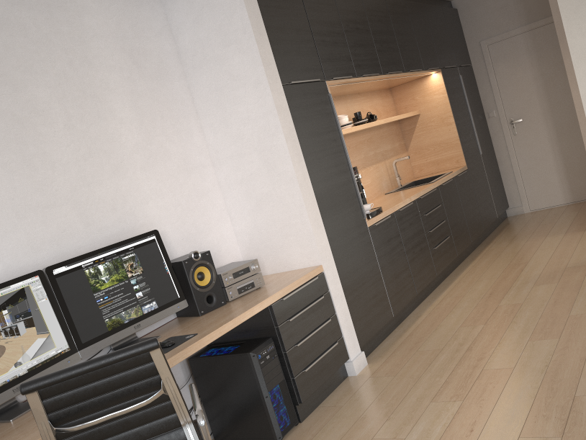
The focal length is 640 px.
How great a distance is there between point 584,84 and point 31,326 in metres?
5.09

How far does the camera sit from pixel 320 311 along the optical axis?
390cm

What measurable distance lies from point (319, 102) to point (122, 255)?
183cm

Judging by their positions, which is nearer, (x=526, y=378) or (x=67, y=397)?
(x=67, y=397)

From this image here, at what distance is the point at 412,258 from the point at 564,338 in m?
1.66

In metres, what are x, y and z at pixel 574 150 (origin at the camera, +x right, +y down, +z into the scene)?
(3.25, -0.80, 7.37)

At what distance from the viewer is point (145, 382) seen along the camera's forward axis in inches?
86.7

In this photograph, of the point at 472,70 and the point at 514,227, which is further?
the point at 472,70

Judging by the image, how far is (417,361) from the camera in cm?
398

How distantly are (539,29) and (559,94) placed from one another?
2.51 feet

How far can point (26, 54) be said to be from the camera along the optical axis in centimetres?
323

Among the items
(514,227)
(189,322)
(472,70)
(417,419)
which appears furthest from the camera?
(472,70)

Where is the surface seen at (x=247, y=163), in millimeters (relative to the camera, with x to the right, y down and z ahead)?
(-295, -366, 4129)

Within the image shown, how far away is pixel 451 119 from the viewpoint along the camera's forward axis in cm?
678

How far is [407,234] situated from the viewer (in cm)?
520

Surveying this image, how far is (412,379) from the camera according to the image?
12.2 ft

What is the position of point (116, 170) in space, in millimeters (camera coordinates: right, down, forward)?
(-985, -276, 3565)

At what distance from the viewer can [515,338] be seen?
388cm

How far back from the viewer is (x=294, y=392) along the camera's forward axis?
3.56 m

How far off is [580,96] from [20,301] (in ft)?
16.5

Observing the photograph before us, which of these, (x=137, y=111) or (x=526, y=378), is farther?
(x=137, y=111)

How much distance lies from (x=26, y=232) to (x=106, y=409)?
120 centimetres

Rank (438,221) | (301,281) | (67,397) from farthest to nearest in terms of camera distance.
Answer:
1. (438,221)
2. (301,281)
3. (67,397)
